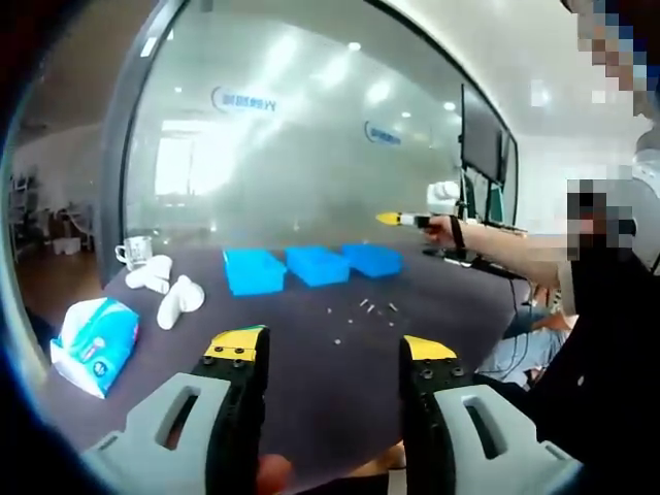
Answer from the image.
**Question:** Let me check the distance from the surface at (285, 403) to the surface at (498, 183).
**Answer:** 1442 millimetres

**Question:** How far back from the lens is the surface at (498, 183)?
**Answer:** 1030 millimetres

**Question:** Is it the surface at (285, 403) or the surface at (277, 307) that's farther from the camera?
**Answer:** The surface at (277, 307)

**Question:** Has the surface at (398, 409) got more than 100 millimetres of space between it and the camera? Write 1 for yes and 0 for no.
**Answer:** 1

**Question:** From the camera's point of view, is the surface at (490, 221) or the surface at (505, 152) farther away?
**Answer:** The surface at (490, 221)

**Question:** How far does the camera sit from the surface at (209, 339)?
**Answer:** 245 millimetres

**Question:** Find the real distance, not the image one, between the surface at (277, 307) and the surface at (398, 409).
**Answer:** 271 millimetres

